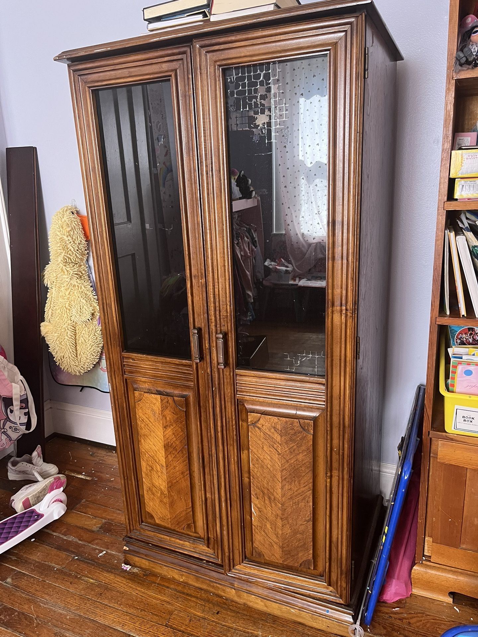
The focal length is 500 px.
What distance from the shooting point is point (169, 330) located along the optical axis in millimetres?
1688

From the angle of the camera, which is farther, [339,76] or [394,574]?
[394,574]

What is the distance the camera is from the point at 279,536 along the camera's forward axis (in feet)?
5.45

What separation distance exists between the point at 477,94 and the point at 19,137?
84.7 inches

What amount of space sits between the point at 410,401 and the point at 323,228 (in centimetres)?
105

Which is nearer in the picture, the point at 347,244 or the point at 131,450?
the point at 347,244

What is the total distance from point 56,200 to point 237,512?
1826 millimetres

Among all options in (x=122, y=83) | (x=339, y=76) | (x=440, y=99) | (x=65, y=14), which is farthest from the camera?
(x=65, y=14)

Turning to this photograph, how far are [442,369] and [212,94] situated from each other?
1.12 m

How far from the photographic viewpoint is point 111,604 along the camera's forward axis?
1.81 m

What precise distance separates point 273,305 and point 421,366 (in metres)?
0.87

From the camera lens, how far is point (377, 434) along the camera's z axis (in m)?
2.03

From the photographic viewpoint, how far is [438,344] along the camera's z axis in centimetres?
168

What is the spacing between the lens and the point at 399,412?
6.97ft

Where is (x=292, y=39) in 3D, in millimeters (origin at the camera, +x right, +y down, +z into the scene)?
(132, -694, 1246)

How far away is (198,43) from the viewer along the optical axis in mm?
1345

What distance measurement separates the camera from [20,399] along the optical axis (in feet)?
7.85

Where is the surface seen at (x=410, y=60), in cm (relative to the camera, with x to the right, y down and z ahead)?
(60, -90, 176)

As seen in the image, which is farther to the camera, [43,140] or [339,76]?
[43,140]

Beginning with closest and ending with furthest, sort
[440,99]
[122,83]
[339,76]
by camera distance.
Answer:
[339,76] → [122,83] → [440,99]

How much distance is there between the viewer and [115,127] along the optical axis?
157 centimetres

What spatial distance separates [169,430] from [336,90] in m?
1.19

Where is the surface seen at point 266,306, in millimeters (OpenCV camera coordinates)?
(81, -35, 1507)
